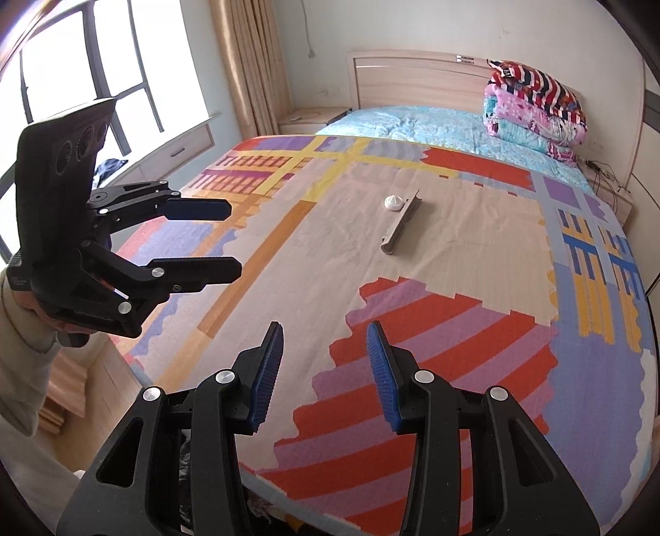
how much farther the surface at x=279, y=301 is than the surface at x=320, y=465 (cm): 9.1
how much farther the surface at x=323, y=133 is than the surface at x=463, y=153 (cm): 96.2
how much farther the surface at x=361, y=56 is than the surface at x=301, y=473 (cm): 127.1
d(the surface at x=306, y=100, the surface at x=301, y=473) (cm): 242.3
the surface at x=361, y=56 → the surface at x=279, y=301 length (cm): 202.8
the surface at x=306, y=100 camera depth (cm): 190.1
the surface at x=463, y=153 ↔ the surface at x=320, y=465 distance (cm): 44.2
